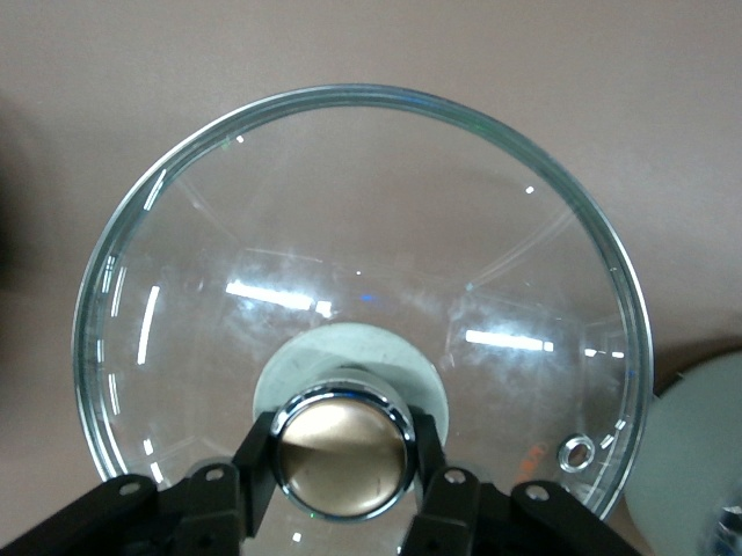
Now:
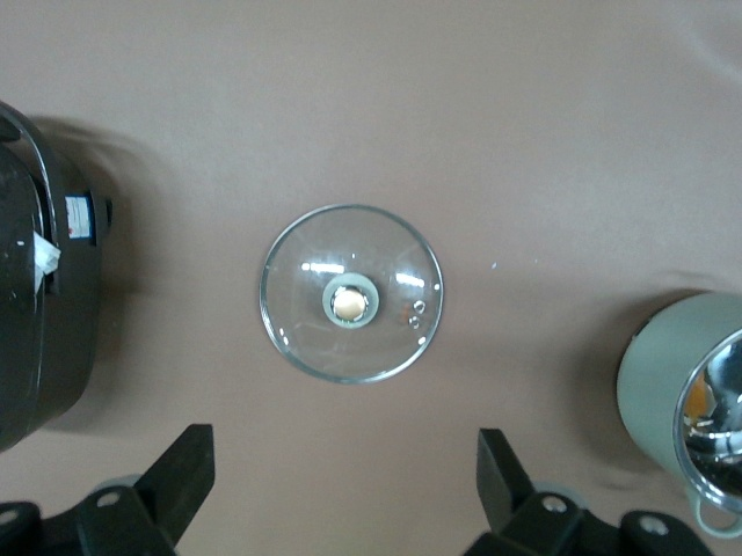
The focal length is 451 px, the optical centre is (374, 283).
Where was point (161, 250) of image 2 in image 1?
[31, 238]
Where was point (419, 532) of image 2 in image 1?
out of view
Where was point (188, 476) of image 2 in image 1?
on the gripper
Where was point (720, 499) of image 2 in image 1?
out of view
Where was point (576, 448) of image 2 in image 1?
hidden
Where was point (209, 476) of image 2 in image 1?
on the gripper
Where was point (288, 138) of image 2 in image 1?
[191, 93]
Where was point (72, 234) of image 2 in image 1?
out of view
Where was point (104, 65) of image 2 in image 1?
out of view
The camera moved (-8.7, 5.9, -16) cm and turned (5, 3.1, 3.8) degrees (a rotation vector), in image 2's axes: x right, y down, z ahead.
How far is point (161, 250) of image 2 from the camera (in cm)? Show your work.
Match in image 1: (31, 238)
Lens distortion: small
Without the rotation = (31, 238) rotated by (-5, -3.1, -3.8) degrees = (-9, 301)
Parallax in x = -9 - 161 = -170 px
Pixels from centre = -9 - 374 = -383 px
Depth = (focal length * move right - pixels from centre * move ahead) / parallax = (451 * (-8.7) - (-383) * (-16)) / (-170) = (-3923.7 - 6128) / (-170) = -10051.7 / (-170) = 59.1 cm
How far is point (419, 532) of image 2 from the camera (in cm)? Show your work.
Match in image 1: out of view, so can't triangulate
Estimated depth ≈ 64.5 cm
